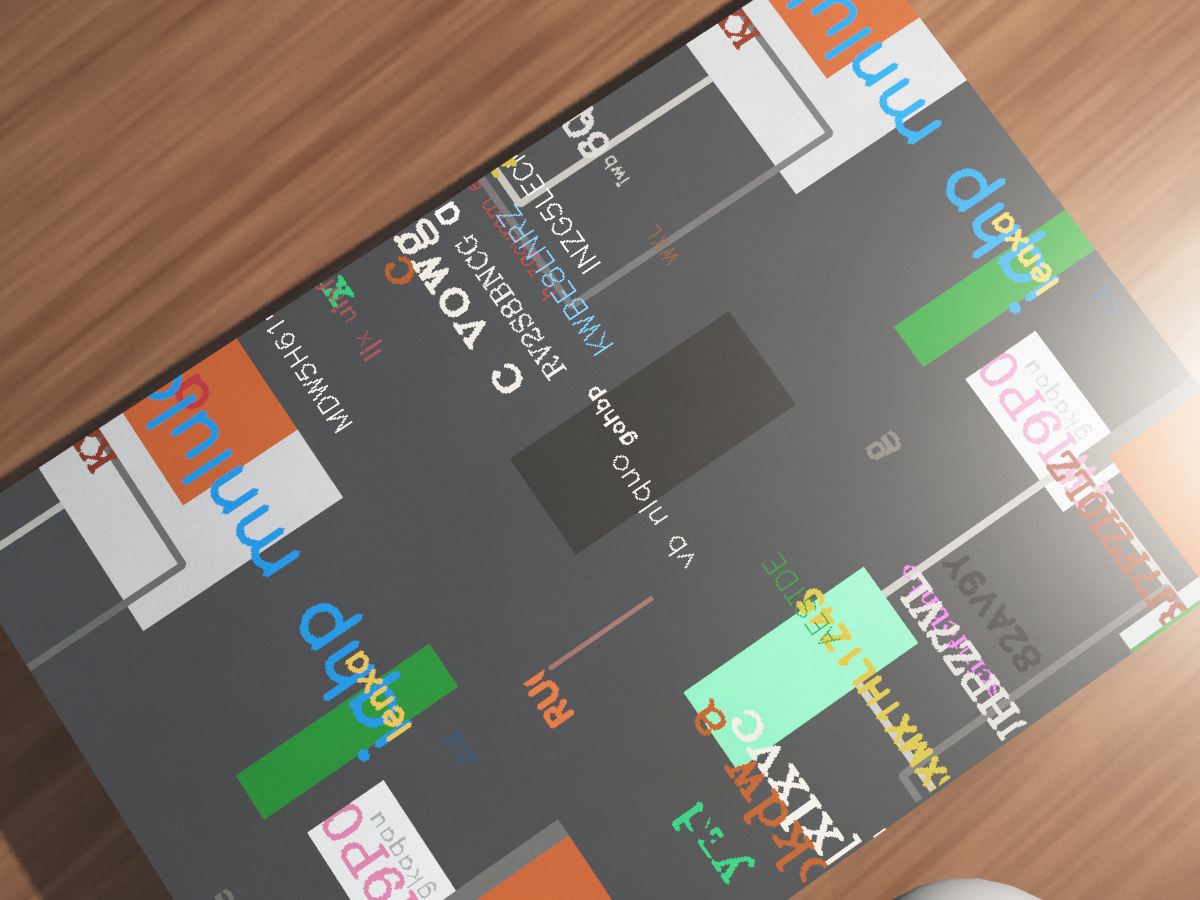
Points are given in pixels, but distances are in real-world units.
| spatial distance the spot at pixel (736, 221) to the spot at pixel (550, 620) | 9.7 cm |
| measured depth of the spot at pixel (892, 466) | 37.9 cm |
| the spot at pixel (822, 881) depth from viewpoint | 39.3 cm |
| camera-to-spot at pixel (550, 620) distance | 37.4 cm |
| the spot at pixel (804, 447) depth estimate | 38.0 cm |
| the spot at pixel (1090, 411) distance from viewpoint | 38.1 cm |
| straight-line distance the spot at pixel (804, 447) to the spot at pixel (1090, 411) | 6.3 cm |
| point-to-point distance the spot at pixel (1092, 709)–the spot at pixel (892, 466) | 7.7 cm |
